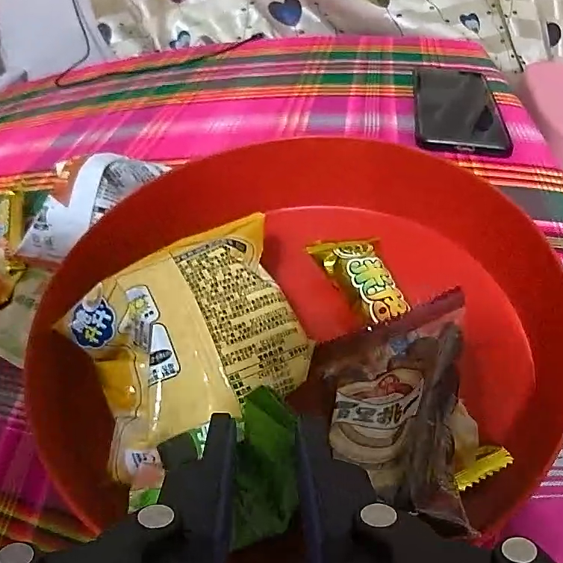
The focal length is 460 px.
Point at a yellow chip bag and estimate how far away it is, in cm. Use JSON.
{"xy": [190, 327], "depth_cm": 15.3}
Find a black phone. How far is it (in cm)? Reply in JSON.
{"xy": [456, 108], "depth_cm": 33.7}
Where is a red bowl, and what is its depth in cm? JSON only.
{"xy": [443, 229], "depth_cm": 23.1}
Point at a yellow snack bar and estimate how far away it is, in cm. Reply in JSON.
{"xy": [352, 266], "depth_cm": 20.0}
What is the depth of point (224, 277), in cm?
16.7
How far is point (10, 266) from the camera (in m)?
0.26
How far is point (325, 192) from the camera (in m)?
0.26
